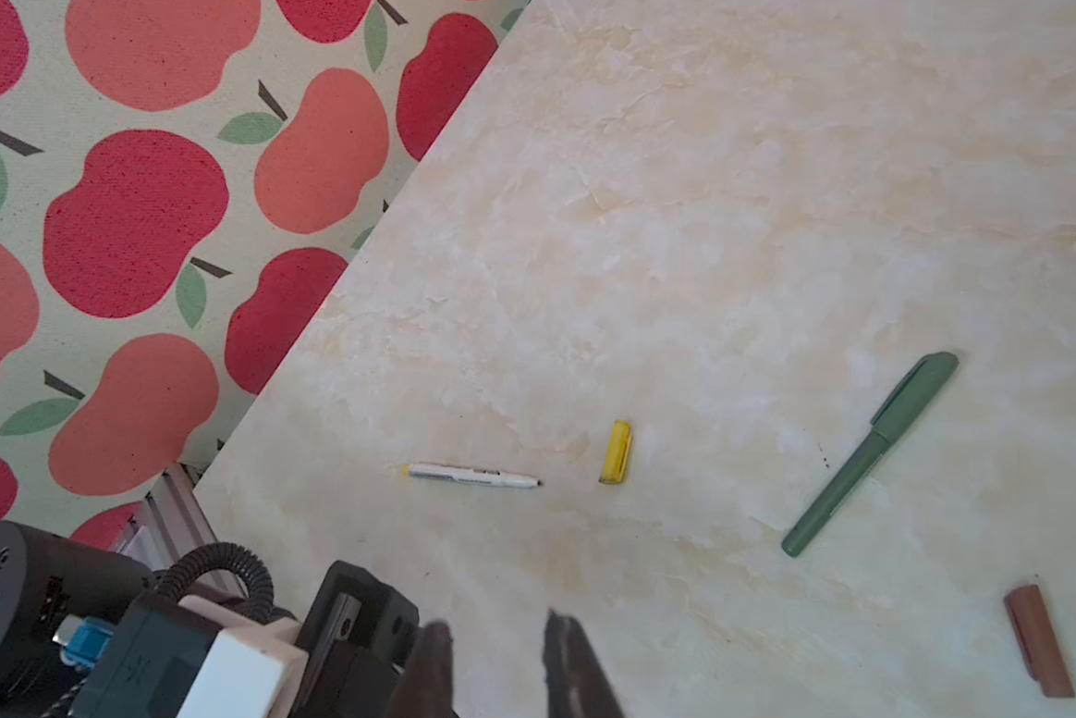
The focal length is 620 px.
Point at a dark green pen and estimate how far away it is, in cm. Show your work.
Location: (927, 376)
Edge pixels: (783, 550), (947, 352)
Span in the image = √((947 - 783)² + (550 - 352)²) = 257 px
True span ≈ 14.0 cm
Depth = focal length × true span / span in the image = 620 × 14.0 / 257 = 33.8 cm
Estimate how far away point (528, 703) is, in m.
0.390
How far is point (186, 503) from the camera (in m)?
0.669
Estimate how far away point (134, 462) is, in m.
0.692
